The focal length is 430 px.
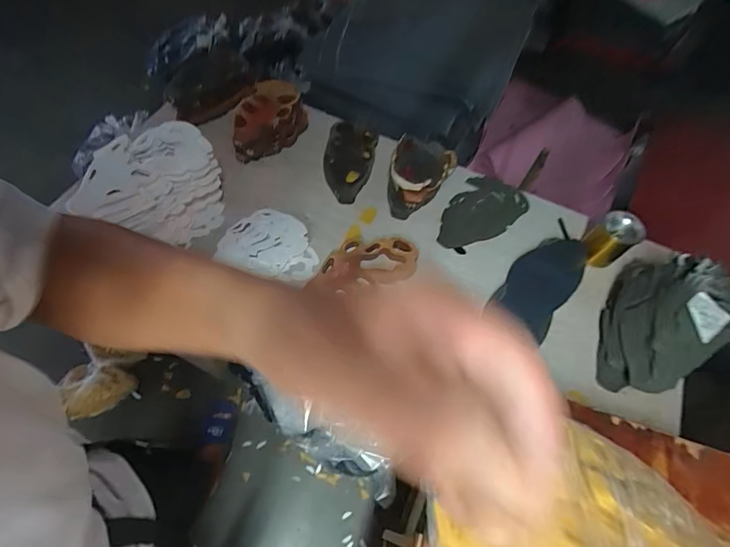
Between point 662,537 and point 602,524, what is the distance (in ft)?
0.181

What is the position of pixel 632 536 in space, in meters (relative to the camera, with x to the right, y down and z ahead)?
(0.248, 0.247, 0.426)

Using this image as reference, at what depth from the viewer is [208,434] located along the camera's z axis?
1284mm

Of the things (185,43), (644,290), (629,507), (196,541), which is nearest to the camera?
(629,507)

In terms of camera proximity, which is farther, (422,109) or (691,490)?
(422,109)

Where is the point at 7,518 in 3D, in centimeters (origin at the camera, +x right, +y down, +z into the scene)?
(-22.3, 15.2, 24.6)

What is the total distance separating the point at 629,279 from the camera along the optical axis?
81.0cm

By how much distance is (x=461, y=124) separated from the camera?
1.463 meters

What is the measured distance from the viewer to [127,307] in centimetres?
23.1

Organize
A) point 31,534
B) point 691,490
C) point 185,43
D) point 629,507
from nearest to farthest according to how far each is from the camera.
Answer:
point 31,534 < point 629,507 < point 691,490 < point 185,43

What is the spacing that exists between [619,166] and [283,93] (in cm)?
130.3

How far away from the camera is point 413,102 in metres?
1.421

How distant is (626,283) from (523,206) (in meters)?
0.239

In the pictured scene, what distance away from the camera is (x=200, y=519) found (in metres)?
1.196

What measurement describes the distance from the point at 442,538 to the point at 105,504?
1.230 ft

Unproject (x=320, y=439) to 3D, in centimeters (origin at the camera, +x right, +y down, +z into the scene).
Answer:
(-11.8, 42.2, 108.0)

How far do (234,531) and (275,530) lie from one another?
0.120m

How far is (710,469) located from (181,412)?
4.210 ft

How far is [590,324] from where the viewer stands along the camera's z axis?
812mm

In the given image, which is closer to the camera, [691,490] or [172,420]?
[691,490]

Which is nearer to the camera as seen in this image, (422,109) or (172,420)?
(172,420)

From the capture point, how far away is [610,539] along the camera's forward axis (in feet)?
1.452

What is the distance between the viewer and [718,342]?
652 millimetres
